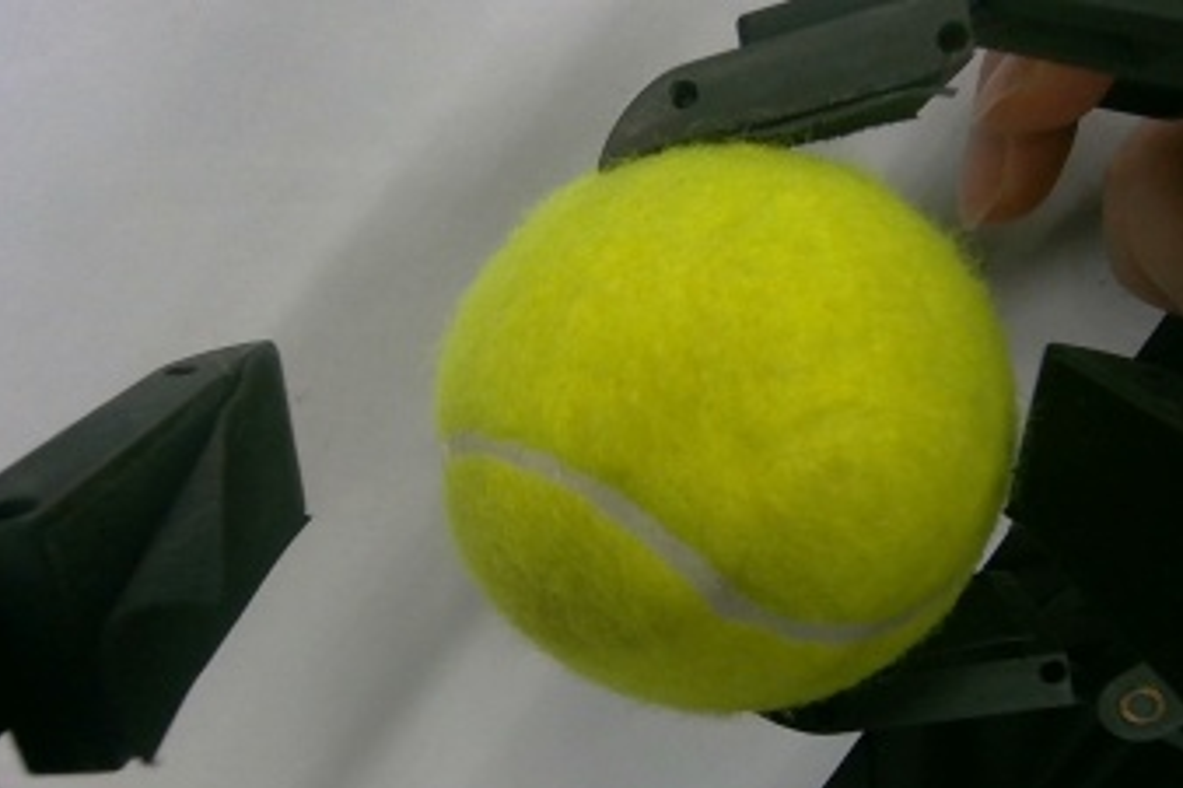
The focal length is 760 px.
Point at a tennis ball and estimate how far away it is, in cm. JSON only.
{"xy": [729, 394], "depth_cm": 7.0}
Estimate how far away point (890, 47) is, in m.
0.085
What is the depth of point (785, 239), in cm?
7.2
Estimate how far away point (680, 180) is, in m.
0.079
